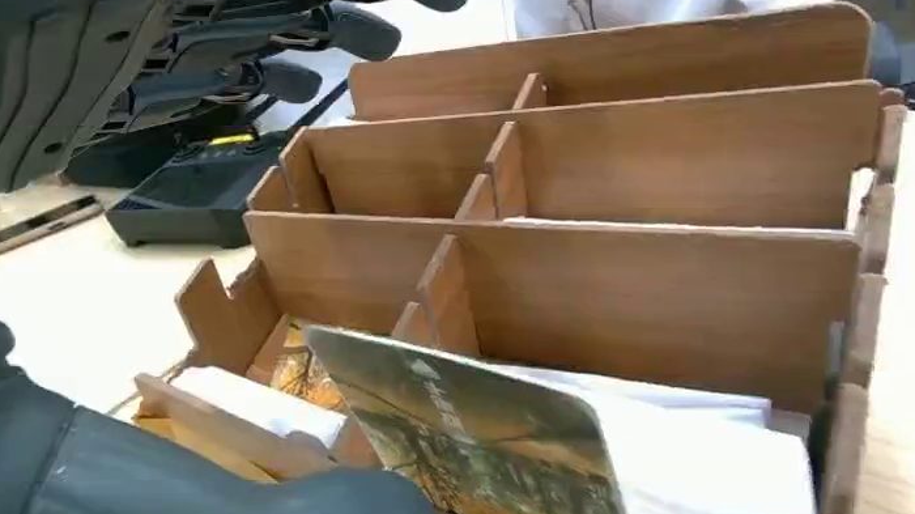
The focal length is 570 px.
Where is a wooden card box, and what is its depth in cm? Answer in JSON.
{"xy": [718, 54], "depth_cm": 17.8}
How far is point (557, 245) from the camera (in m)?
0.16
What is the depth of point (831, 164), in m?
0.16
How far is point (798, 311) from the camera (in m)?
0.13
